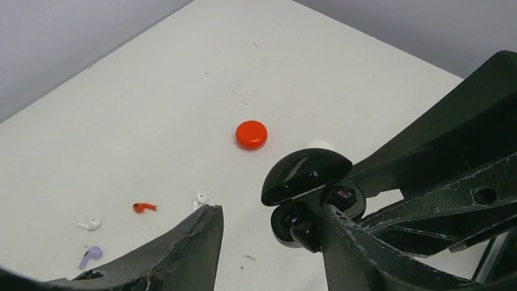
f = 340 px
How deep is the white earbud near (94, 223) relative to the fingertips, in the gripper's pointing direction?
5.9 inches
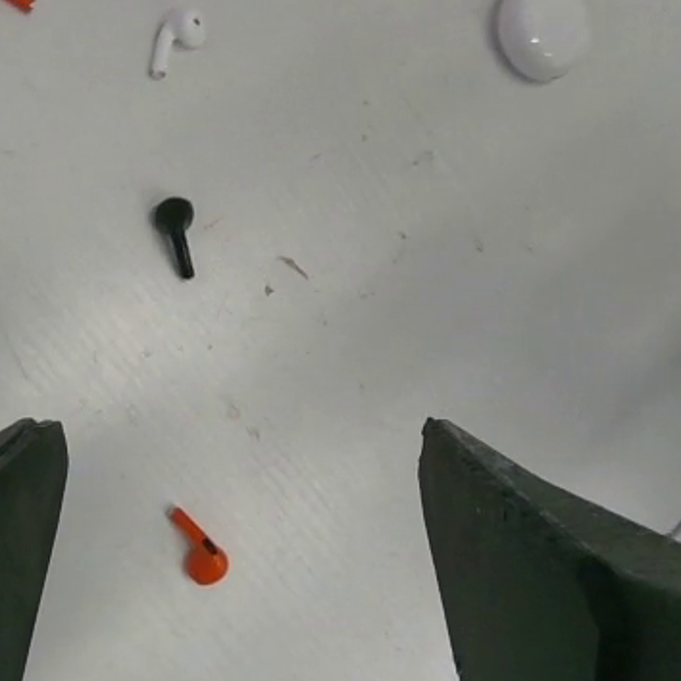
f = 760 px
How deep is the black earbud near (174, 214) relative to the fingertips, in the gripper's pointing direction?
5.9 inches
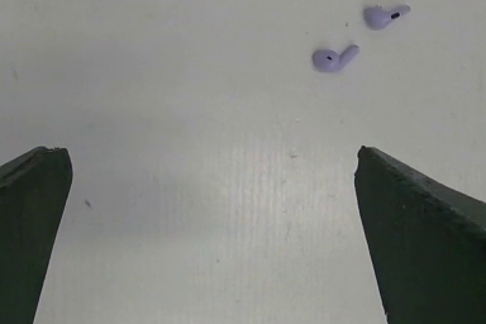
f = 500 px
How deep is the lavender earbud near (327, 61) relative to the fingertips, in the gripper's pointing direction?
5.9 inches
